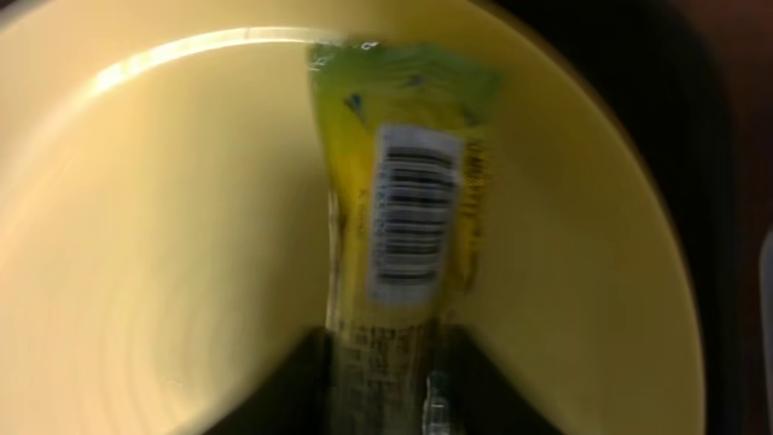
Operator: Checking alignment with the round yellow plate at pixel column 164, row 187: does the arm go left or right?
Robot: Left
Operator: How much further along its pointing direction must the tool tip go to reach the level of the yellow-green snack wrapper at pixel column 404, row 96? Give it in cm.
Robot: Roughly 1.3 centimeters
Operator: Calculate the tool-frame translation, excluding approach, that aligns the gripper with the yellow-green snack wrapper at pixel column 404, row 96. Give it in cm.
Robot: Right by 0.4 centimeters, then up by 6.0 centimeters
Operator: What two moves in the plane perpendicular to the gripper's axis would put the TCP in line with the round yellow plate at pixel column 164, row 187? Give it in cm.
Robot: Left by 5.4 centimeters, then up by 3.7 centimeters
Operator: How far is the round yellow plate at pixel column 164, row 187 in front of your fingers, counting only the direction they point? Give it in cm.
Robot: Roughly 1.8 centimeters
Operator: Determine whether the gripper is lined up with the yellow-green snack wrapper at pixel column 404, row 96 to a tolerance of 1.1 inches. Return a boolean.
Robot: False
